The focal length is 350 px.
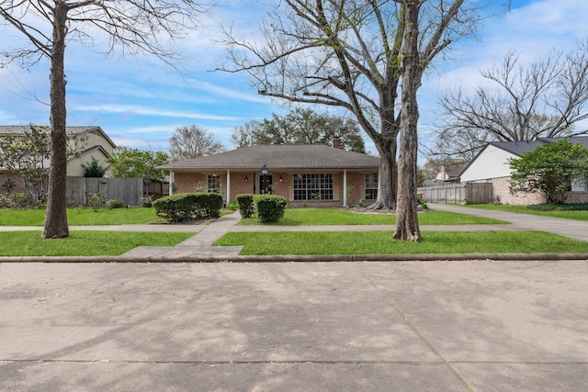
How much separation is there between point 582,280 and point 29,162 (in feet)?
82.8

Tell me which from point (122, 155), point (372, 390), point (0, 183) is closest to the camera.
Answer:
point (372, 390)

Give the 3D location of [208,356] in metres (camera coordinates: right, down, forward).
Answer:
(-0.73, 1.36, 2.92)

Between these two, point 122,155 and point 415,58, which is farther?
point 122,155

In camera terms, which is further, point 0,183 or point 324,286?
point 0,183

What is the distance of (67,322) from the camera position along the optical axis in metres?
3.75

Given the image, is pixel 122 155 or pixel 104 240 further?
pixel 122 155

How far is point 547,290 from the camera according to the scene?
4902 millimetres

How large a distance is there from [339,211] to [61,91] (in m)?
12.1

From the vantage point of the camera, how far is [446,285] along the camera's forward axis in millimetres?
5234

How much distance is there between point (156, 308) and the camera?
4.18 m

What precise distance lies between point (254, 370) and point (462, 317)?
8.13ft

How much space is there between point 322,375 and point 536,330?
240 centimetres

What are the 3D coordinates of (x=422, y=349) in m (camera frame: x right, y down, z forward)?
(1.13, 1.35, 3.04)

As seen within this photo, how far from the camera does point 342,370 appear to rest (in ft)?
8.79

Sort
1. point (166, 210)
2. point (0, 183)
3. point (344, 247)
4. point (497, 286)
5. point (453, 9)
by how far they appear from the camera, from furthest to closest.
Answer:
1. point (0, 183)
2. point (166, 210)
3. point (453, 9)
4. point (344, 247)
5. point (497, 286)

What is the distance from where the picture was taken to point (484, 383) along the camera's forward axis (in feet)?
8.16

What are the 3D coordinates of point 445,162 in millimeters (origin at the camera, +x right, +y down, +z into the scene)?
(20461, -4478, 46781)

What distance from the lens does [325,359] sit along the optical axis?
2859mm

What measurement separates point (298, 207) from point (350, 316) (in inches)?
679

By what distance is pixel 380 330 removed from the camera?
11.5ft

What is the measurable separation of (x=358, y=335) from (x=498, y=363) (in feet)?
3.84

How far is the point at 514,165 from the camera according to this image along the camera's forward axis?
22.3 meters
